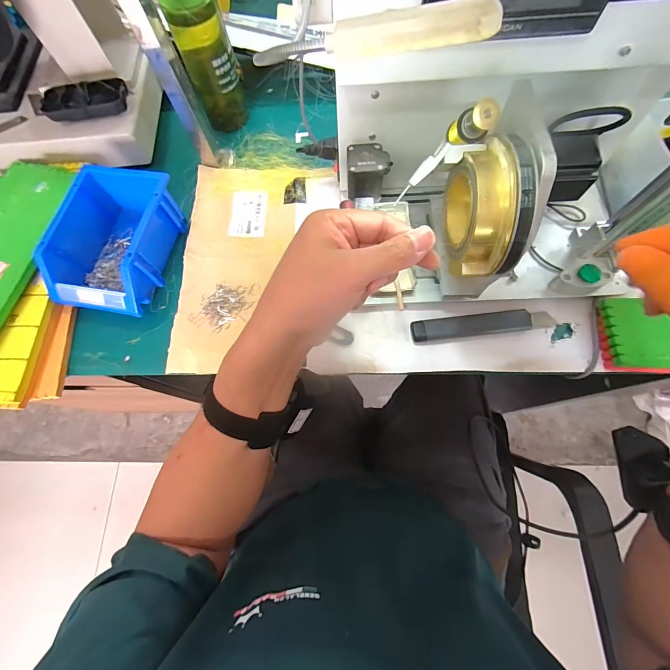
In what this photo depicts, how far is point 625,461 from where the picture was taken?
28.8 cm

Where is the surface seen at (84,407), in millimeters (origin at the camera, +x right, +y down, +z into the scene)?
(-862, 244, 1173)

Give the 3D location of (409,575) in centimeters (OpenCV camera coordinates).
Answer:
(6.5, 20.7, 30.7)

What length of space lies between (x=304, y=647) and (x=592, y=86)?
21.18 inches

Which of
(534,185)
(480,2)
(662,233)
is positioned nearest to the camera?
(480,2)

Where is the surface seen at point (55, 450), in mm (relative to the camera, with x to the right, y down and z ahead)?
(-953, 388, 1169)

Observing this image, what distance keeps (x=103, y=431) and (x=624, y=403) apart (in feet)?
5.523

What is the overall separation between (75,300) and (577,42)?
23.06 inches

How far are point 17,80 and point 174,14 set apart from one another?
30.8 cm

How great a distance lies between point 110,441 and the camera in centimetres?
116.2

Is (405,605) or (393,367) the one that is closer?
(405,605)

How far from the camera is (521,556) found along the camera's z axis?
1.970 ft

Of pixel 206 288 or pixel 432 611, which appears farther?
pixel 206 288

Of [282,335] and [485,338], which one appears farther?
[485,338]

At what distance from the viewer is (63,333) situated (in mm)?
443

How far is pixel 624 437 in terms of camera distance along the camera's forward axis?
0.294 meters

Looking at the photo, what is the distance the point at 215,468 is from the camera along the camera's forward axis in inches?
11.09

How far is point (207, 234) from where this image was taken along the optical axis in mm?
480

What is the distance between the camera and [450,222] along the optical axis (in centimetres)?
34.4

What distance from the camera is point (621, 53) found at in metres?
0.275

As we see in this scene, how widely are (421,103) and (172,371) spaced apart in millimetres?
432

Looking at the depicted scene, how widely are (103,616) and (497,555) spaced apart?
48.6 cm

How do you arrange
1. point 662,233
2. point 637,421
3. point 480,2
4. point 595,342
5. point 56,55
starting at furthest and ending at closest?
point 637,421
point 56,55
point 595,342
point 662,233
point 480,2
